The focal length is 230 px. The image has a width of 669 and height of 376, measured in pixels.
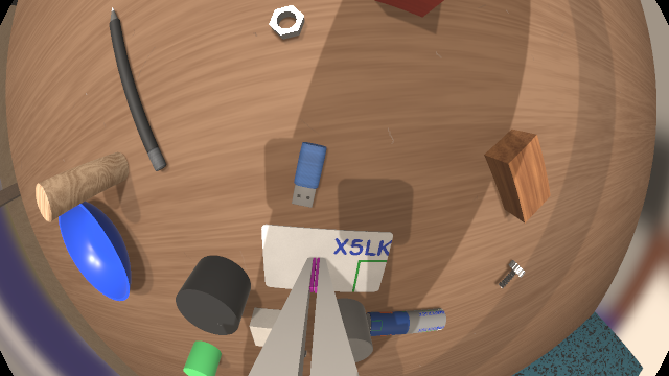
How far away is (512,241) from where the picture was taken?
0.162m

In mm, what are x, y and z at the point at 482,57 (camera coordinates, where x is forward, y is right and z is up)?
(112, 96, 84)

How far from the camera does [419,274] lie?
163 mm

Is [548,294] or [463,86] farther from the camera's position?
[548,294]

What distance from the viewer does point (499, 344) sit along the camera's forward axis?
0.235 metres

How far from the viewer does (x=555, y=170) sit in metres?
0.142

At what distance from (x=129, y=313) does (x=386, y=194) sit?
0.326 metres

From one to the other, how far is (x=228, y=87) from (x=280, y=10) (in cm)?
5.1

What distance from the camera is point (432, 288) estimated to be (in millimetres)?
170

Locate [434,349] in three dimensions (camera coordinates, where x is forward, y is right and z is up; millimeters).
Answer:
(209, 118, -191)

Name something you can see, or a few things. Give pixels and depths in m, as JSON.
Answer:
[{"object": "block", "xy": [520, 173], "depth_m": 0.113}, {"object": "card", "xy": [341, 252], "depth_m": 0.150}, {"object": "cylinder", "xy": [355, 328], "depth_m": 0.138}, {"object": "nut", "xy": [283, 15], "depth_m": 0.098}, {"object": "USB stick", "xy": [308, 173], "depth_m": 0.124}, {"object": "battery", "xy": [406, 322], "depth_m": 0.159}]

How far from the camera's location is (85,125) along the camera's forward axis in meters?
0.106

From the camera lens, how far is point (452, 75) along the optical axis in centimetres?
11.6

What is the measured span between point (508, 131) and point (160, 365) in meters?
0.530

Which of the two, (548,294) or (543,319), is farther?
(543,319)

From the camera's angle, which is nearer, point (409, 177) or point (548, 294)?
point (409, 177)

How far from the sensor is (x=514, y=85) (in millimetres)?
118

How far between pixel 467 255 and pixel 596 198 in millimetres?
238
